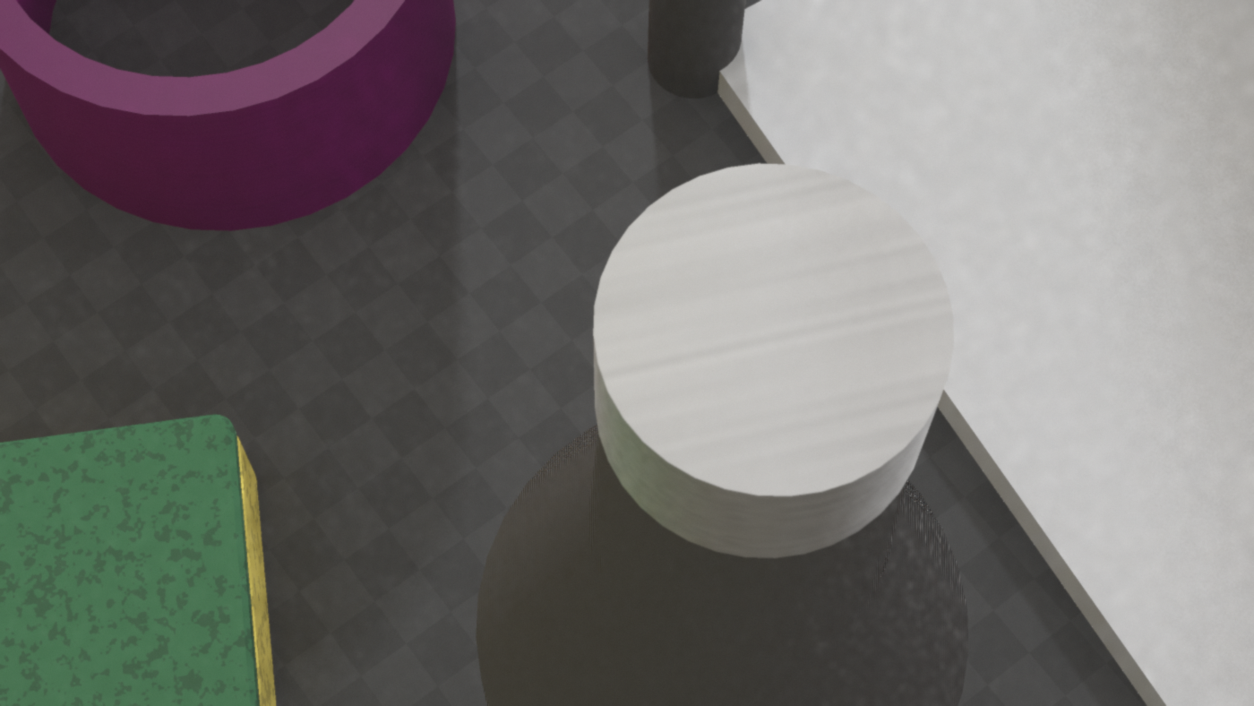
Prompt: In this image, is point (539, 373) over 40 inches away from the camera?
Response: no

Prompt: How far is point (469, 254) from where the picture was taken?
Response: around 17.4 inches

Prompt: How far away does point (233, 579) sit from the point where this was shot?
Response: around 15.2 inches

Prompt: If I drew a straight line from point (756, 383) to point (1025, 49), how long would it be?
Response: around 11.1 inches

